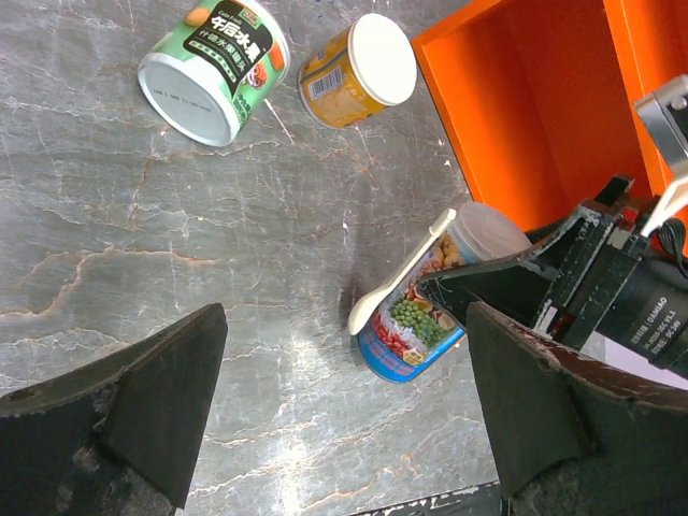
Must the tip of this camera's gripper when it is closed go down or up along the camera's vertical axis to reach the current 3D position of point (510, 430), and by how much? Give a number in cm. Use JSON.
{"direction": "down", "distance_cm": 2.5}

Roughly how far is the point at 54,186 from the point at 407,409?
0.330 metres

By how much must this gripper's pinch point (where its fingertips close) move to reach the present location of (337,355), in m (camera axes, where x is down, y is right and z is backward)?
(0.062, -0.009, -0.197)

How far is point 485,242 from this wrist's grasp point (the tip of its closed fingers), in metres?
0.142

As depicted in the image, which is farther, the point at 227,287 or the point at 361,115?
the point at 361,115

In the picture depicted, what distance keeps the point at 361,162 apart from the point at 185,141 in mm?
161

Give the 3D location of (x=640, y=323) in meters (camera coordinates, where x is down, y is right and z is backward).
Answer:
(0.033, 0.147, -0.211)

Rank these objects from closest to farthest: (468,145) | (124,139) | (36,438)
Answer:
1. (36,438)
2. (124,139)
3. (468,145)

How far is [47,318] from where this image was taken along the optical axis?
22.0cm

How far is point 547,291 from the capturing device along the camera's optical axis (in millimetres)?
209

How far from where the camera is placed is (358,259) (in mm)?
372

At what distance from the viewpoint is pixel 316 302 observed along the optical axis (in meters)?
0.338

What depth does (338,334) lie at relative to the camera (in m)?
0.350

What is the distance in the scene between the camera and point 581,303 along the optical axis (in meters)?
0.215

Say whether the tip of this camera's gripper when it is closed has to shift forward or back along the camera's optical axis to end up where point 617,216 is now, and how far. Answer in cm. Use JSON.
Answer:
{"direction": "forward", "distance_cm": 3.9}

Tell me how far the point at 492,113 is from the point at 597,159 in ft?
0.640

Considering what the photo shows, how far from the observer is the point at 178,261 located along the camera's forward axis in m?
0.269

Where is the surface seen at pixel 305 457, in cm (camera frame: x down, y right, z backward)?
(15.2, -3.4, -31.8)

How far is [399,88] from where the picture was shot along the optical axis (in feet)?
1.042

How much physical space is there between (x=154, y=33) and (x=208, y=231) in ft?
0.436

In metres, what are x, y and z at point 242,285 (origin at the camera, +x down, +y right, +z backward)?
(0.020, -0.076, -0.296)

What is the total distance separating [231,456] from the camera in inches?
11.00

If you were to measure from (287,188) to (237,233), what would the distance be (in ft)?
0.190

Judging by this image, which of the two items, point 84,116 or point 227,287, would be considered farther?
point 227,287

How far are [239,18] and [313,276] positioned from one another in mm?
185

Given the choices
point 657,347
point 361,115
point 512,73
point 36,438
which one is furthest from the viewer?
point 512,73

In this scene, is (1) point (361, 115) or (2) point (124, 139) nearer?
(2) point (124, 139)
